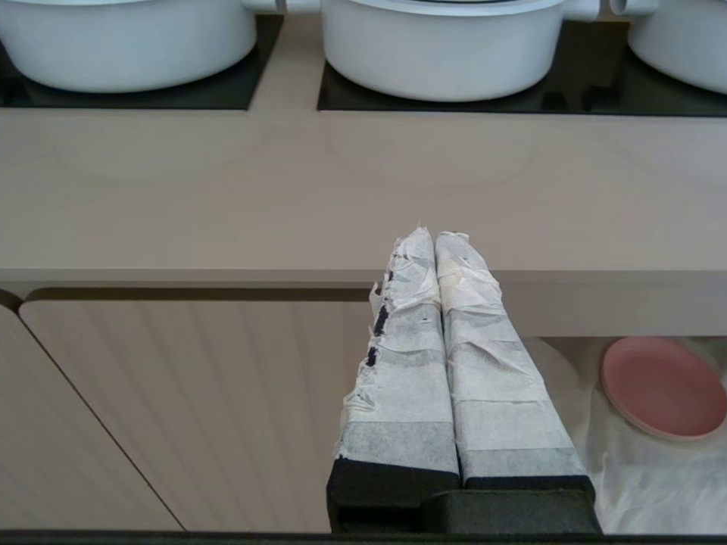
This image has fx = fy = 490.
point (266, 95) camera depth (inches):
24.3
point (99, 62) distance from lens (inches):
22.9
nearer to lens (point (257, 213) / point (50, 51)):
point (257, 213)
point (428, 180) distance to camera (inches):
19.4
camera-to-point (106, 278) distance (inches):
16.2
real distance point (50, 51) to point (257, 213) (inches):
13.6
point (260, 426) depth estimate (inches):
22.2
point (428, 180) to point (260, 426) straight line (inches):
13.0
